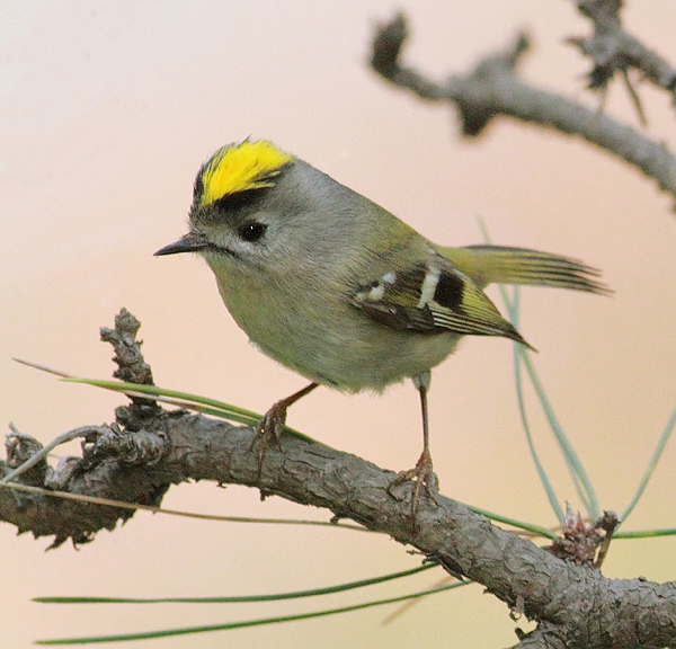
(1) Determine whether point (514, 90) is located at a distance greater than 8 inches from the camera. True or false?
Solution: True
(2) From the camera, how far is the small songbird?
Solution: About 9.8 inches
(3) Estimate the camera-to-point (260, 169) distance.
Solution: About 9.4 inches
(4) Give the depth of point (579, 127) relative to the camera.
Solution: About 10.2 inches
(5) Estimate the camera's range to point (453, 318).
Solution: About 10.3 inches
